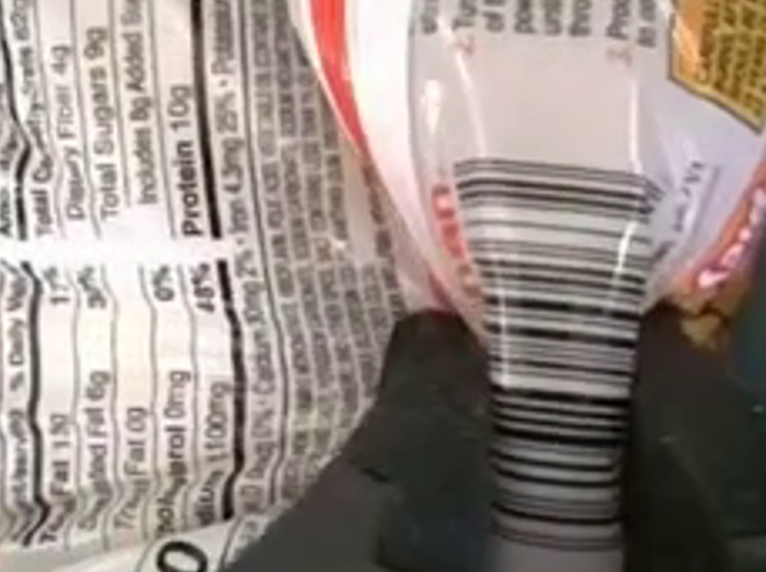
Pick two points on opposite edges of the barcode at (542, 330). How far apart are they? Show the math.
Real span ≈ 3.1 cm
Edge pixels: (520, 540), (560, 164)
Apparent span = √((560 − 520)² + (540 − 164)²) = 378 px
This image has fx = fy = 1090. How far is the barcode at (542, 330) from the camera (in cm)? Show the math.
Depth = focal length × real span / apparent span = 1090 × 3.1 / 378 = 8.9 cm
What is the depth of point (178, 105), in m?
0.106
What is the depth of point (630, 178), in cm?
9.3
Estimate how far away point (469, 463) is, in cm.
7.3
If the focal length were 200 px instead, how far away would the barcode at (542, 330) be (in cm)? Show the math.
Depth = focal length × real span / apparent span = 200 × 3.1 / 378 = 1.6 cm
